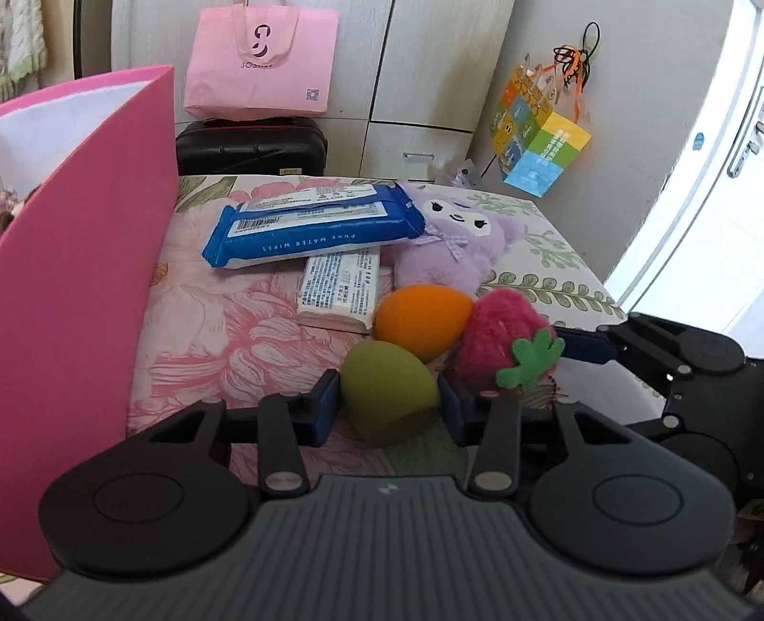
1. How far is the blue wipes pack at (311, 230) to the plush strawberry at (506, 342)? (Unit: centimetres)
Roughly 11.5 centimetres
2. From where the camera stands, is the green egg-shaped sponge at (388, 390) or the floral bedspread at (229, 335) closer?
The green egg-shaped sponge
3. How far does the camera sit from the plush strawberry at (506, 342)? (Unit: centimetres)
Roughly 16.1 centimetres
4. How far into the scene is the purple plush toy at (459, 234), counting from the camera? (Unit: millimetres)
Roughly 224 millimetres
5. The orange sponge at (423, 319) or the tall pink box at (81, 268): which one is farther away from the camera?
The orange sponge
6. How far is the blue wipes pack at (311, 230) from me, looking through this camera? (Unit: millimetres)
Roughly 186 millimetres
